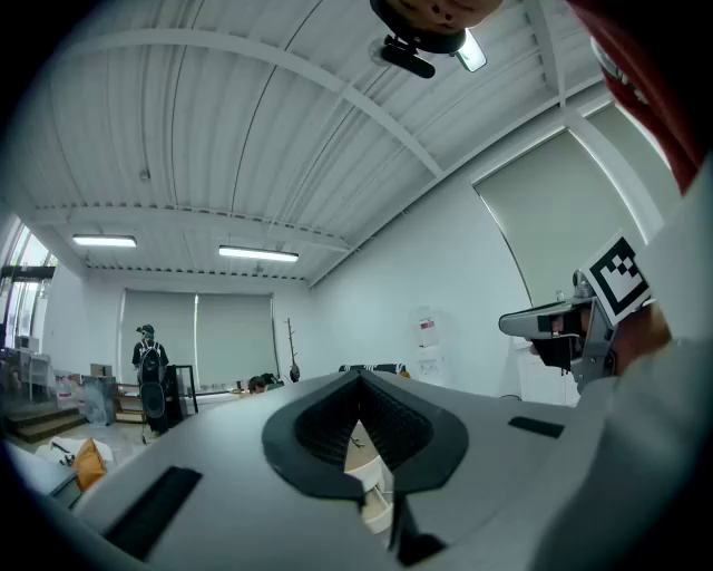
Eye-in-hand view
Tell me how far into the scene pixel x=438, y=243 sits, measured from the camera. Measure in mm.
It's about 1915 mm away.
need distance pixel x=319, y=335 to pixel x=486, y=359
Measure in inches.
137.5 in or so.
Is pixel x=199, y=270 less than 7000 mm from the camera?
Yes.
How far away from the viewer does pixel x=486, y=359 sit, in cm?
144.6 cm.
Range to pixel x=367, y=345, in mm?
2819 mm or so.
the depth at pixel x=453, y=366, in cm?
The camera is 170.4 cm from pixel x=453, y=366.
